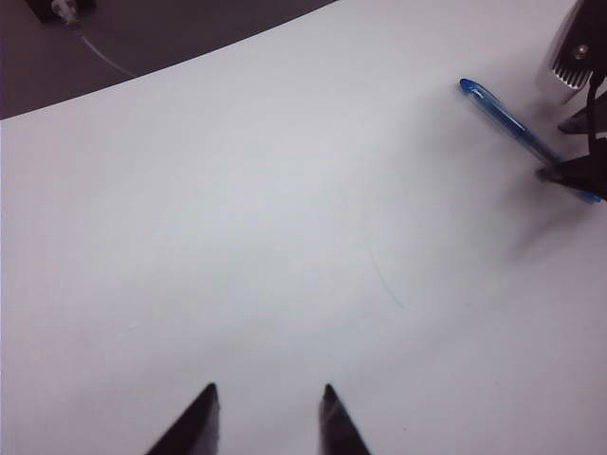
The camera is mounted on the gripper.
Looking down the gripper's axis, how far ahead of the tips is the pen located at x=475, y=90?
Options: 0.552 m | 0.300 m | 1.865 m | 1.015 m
0.300 m

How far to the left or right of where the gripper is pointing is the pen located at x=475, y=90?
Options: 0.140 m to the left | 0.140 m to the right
0.140 m to the right

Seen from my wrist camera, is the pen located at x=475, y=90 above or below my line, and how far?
0.007 m up.

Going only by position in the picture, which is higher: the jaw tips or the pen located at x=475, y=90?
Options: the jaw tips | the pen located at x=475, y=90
the pen located at x=475, y=90

